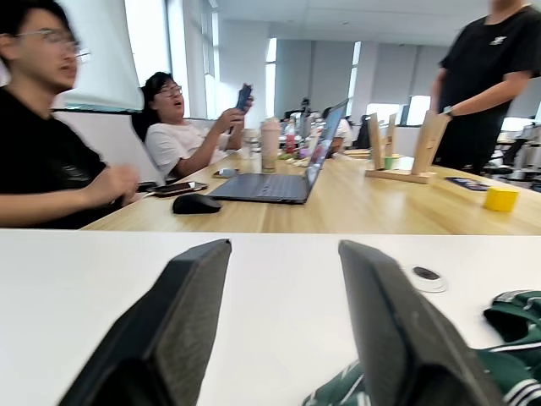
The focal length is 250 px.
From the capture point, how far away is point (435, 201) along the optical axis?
23.06 inches

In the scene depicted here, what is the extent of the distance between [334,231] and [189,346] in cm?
35.7

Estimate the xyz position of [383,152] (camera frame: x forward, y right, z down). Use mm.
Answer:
(901, 376, -238)

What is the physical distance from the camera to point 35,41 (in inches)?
22.94

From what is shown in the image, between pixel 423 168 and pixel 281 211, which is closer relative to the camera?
pixel 281 211

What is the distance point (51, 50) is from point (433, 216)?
0.940 meters

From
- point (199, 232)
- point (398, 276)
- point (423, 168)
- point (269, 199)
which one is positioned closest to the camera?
point (398, 276)

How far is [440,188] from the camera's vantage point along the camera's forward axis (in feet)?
2.389

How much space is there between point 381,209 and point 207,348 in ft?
1.665

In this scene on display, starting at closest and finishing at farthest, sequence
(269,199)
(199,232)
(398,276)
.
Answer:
(398,276) → (199,232) → (269,199)

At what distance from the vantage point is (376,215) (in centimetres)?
48.5

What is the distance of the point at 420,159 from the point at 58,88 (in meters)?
1.031

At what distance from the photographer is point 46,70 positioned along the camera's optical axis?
0.617m

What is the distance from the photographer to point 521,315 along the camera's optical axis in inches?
8.19

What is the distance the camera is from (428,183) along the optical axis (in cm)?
77.6

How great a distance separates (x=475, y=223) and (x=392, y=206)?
0.141 meters

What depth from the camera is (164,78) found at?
3.577 feet

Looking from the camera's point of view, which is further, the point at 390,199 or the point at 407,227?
the point at 390,199

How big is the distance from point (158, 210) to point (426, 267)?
44.4 centimetres

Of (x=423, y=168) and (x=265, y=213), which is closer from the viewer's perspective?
(x=265, y=213)

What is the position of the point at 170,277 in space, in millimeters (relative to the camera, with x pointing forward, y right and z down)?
(68, -28, 15)

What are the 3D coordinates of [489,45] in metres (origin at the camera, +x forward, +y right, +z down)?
(1.034, 0.873, -0.719)

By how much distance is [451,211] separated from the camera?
1.701 feet
